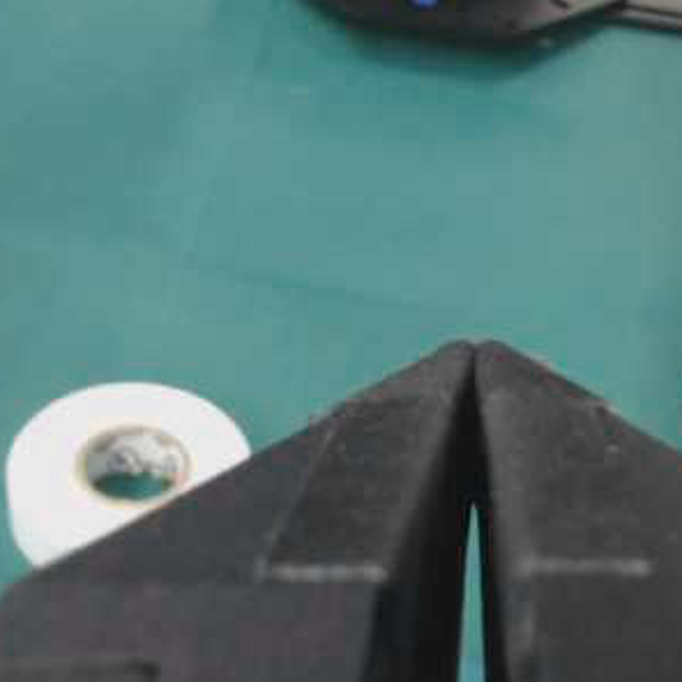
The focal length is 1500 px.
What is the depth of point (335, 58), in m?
0.70
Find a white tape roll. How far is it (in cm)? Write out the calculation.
Position in the image: (116, 450)
Edge pixels: (10, 503), (210, 403)
Size in pixels = sqrt((210 - 10)**2 + (503 - 403)**2) = 224 px
True size ~ 7.1 cm
Depth = focal length * true size / size in pixels = 1500 * 7.1 / 224 = 47.5 cm
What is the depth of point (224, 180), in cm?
61.3
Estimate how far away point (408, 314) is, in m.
0.57
